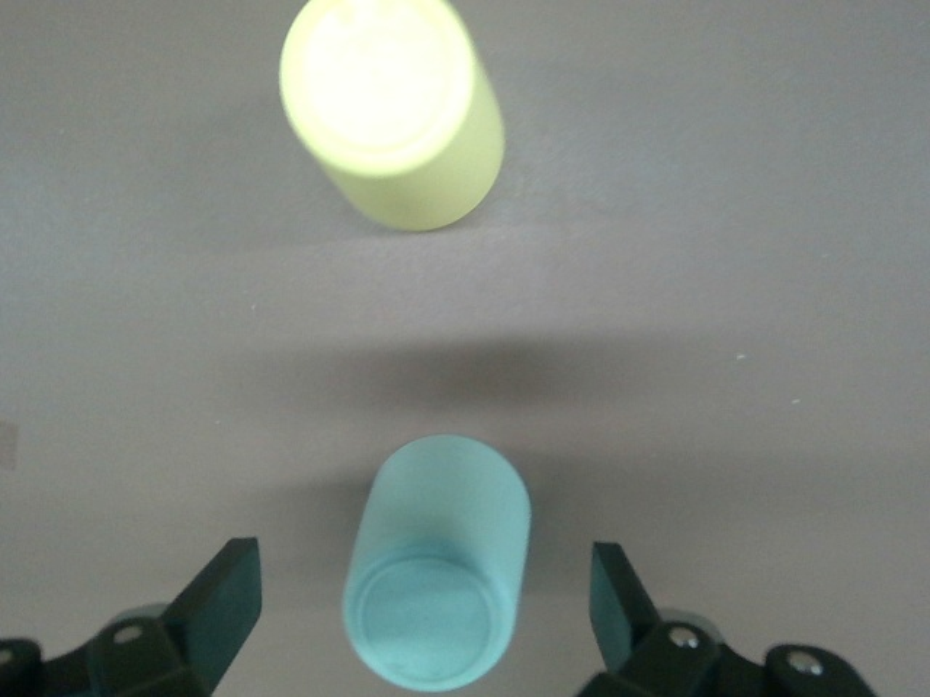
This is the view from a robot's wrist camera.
Q1. Distance and direction, both horizontal and vertical, from the gripper's aim to the yellow cup at column 390, row 109? I need it in m. No need to be exact. Positive means left and up.
A1. (0.01, 0.13)

Q2. Report the distance the yellow cup at column 390, row 109 lies ahead of the fingertips along the gripper's heading. I need it in m. No need to be exact.
A2. 0.01

